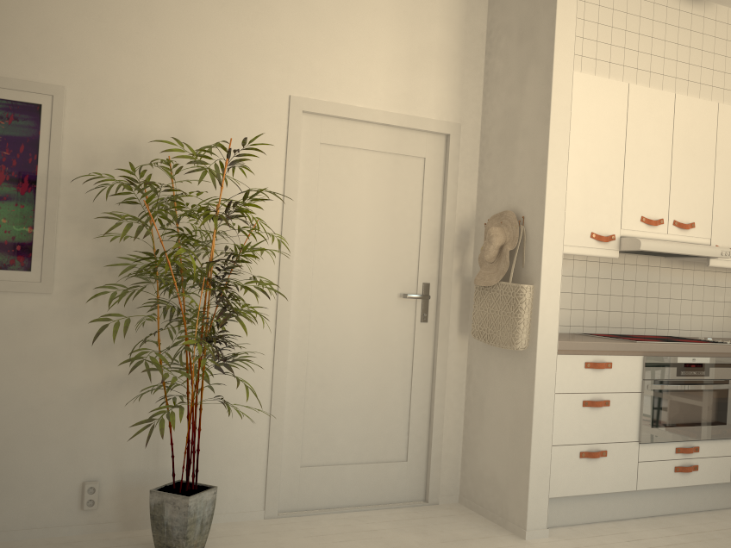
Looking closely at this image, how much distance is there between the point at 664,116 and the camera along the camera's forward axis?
4221mm

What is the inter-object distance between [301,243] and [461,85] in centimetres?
123

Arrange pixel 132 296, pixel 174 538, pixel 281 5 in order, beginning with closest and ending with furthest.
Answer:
pixel 174 538
pixel 132 296
pixel 281 5

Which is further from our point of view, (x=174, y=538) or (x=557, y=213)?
(x=557, y=213)

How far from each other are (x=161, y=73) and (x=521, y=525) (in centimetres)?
266

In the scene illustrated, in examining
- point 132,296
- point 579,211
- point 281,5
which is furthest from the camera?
point 579,211

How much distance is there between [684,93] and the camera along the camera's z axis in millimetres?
4291

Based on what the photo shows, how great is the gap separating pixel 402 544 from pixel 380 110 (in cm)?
209

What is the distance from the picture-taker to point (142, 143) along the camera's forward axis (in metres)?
3.42

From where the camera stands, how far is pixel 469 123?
410 cm

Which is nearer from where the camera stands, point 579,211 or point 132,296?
point 132,296

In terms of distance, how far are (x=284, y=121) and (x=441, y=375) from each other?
154cm

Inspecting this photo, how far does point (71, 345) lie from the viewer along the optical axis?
3317 mm

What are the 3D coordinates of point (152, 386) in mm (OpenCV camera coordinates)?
(-883, 466, 3202)

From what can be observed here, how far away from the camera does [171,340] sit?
3483 mm

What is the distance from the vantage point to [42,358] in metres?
3.27

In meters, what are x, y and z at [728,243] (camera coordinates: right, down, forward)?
(2.15, -0.18, 4.44)

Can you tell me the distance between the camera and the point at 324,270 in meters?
3.81

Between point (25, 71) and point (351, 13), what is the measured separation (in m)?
1.53

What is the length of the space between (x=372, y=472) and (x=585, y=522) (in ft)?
3.63

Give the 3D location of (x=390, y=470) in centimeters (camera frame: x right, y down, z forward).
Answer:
(13, 102, 397)

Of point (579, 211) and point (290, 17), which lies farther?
point (579, 211)

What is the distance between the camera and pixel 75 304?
332cm
